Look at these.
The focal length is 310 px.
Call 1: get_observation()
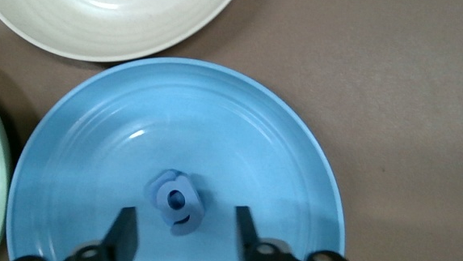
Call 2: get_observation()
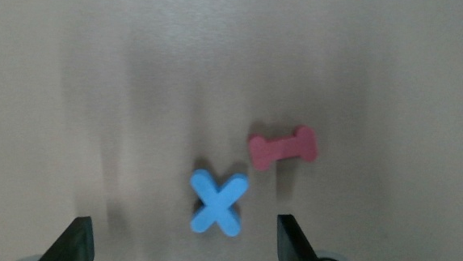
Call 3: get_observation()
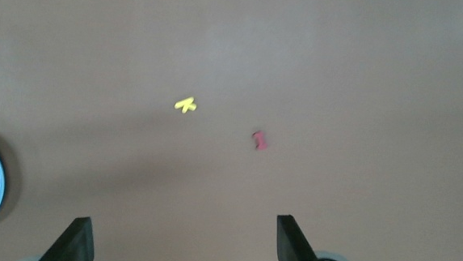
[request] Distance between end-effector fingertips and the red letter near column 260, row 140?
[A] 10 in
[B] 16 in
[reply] B
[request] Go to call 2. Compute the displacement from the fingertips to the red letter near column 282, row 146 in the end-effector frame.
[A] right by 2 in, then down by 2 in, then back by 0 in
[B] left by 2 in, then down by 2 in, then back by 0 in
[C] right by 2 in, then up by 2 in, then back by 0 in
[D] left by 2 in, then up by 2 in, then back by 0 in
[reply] C
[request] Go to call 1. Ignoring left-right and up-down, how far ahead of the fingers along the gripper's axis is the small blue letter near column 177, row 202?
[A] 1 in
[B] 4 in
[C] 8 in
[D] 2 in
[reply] A
